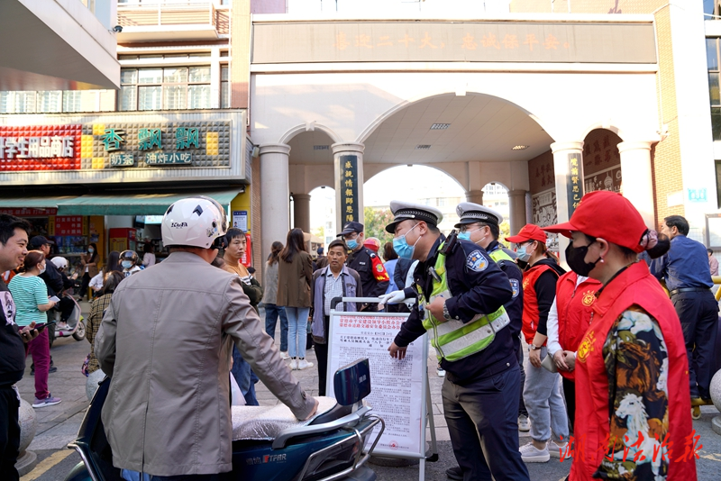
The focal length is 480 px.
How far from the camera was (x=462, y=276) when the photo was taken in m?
2.82

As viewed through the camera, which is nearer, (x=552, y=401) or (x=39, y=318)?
(x=552, y=401)

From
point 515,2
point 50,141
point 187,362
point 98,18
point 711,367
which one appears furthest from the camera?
point 515,2

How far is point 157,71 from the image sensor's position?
14875 millimetres

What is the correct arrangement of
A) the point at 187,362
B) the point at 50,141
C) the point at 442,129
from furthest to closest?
the point at 442,129
the point at 50,141
the point at 187,362

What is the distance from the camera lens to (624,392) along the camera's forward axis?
1.50 metres

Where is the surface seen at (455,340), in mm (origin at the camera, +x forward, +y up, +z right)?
(2871, -591, 564)

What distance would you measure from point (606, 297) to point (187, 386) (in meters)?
1.60

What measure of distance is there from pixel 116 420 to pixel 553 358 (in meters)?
2.31

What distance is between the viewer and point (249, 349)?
1987 millimetres

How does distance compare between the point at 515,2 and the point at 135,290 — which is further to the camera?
the point at 515,2

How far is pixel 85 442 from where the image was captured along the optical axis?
219cm

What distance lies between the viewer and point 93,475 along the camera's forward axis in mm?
2127

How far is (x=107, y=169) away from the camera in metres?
13.5

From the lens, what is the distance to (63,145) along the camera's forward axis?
44.3ft

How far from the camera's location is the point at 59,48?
21.5 feet

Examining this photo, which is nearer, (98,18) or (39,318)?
(39,318)

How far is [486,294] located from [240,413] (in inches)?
56.3

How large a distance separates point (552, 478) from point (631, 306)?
277 centimetres

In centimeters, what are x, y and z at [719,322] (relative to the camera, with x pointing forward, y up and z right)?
(536, -91, 398)

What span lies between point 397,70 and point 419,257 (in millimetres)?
12382

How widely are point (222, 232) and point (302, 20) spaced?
1363 centimetres

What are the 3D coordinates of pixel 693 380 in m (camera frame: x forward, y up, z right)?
(5.15, -1.49, 3.54)
